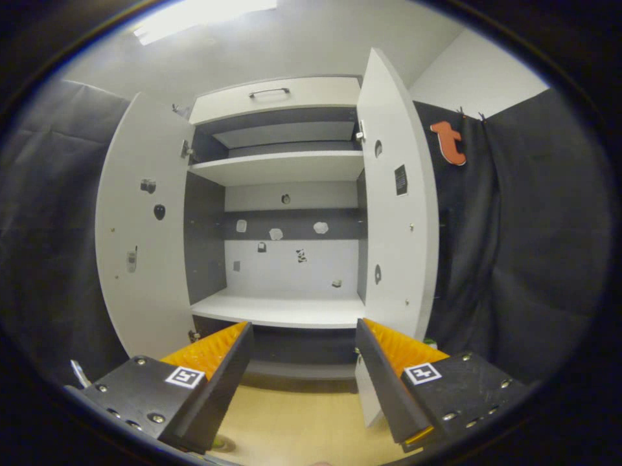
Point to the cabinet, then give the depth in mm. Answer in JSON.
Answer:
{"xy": [282, 259], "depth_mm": 742}

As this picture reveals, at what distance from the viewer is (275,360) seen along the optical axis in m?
0.547

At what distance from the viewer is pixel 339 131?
61.2 centimetres

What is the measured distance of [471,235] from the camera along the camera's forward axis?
77.6 cm

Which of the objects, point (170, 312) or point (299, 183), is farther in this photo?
point (299, 183)

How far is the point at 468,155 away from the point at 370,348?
3.711 feet

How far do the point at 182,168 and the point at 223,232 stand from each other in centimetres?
34.5

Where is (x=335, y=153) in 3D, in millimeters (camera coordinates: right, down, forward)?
(58, -212, 451)

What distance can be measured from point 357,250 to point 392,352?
2.107ft

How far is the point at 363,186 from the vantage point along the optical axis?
0.559 meters

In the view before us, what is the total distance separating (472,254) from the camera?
30.76 inches

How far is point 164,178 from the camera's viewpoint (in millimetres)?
380

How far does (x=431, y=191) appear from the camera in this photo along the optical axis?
0.601 feet

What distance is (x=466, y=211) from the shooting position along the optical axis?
77.8cm

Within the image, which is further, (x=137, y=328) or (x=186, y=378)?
(x=137, y=328)

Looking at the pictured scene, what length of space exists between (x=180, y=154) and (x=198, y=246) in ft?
1.013

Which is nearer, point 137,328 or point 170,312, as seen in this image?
point 137,328

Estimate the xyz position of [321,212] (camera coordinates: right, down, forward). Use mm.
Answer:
(38, -82, 728)
